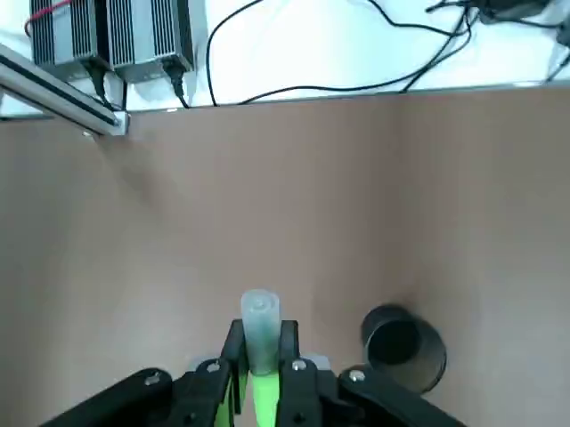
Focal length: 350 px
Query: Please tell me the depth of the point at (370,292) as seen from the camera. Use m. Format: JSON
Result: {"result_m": 0.487}
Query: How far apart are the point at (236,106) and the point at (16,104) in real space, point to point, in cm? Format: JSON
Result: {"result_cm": 42.6}
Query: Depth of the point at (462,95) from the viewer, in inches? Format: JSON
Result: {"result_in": 19.5}
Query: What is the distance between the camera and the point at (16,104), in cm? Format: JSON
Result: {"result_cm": 63.2}
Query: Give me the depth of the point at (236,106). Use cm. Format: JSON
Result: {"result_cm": 55.4}
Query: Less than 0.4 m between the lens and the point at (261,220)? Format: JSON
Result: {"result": false}
